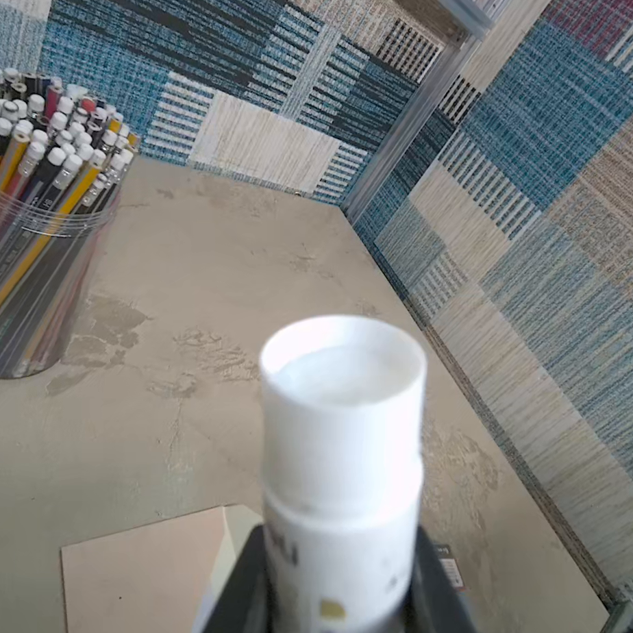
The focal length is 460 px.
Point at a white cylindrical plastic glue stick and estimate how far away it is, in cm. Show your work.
Position in the image: (340, 365)
Edges: (264, 515), (418, 515)
Span in pixels = 418 − 264 = 154 px
True span ≈ 2.2 cm
Depth = focal length × true span / span in pixels = 460 × 2.2 / 154 = 6.6 cm
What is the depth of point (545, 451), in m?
0.670
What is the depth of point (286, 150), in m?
0.784
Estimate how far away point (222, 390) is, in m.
0.440
